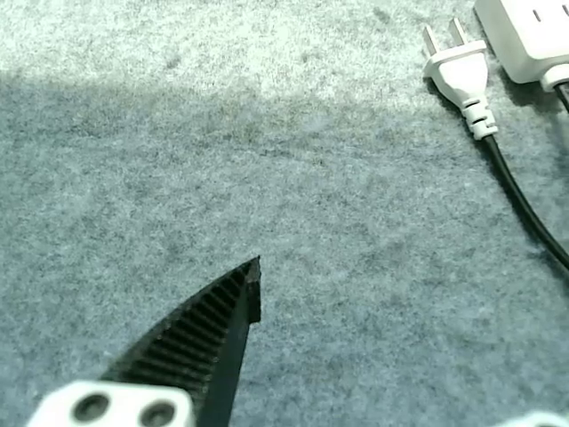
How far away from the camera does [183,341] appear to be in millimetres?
96

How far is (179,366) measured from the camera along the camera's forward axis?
8.9 cm

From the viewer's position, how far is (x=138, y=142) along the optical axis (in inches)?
6.83

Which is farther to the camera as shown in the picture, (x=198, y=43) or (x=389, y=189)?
(x=198, y=43)

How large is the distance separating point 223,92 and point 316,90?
0.135 ft

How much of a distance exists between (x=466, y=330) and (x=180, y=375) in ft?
0.348

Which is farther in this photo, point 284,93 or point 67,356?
point 284,93

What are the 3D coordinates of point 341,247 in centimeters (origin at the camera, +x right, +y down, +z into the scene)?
(2.2, 1.3, 15.5)

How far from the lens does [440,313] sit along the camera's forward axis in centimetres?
14.7

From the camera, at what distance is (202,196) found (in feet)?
0.541

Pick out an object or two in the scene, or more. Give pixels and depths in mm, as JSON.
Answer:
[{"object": "loose plug", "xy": [458, 75], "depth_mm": 161}]

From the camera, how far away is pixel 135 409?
71 mm

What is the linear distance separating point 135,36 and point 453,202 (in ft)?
0.525

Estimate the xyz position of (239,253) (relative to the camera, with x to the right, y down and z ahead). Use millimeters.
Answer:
(-17, 15, 157)

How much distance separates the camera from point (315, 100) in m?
0.174

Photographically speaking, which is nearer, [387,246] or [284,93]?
[387,246]

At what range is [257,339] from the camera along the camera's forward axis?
0.148 meters

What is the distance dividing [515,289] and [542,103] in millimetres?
79
